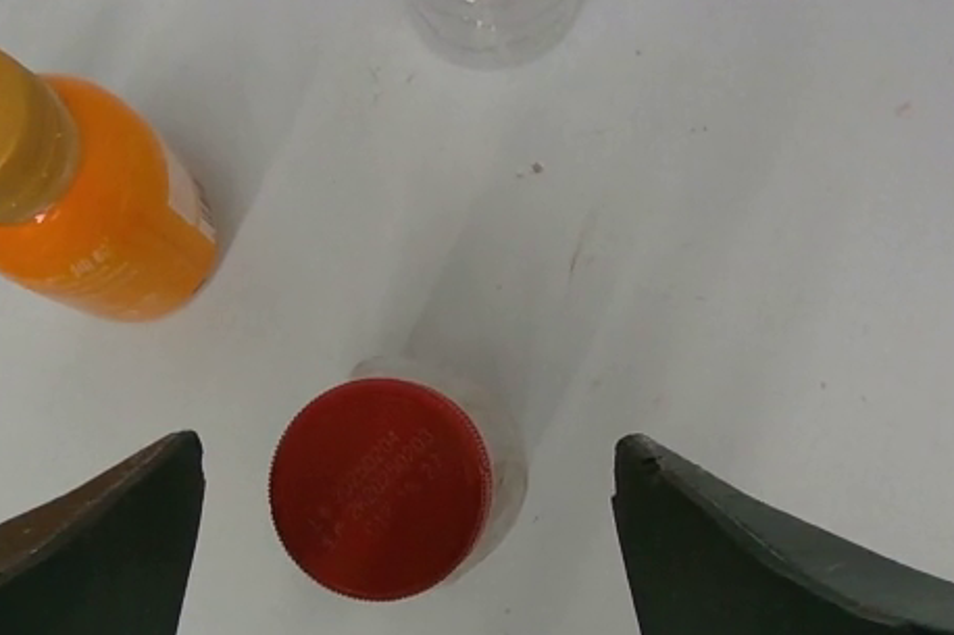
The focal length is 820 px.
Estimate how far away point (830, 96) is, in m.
0.29
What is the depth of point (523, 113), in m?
0.30
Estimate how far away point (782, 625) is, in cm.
8.1
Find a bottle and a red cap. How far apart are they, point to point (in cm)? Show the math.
Bottle: pixel (48, 178), depth ≈ 20.0 cm
Red cap: pixel (382, 486), depth ≈ 14.1 cm
Gap in the image plane ≈ 10.8 cm
Depth gap = 20.0 − 14.1 = 5.9 cm
Total distance = √(gap in the image plane² + depth gap²) = √(10.8² + 5.9²) = 12.3 cm
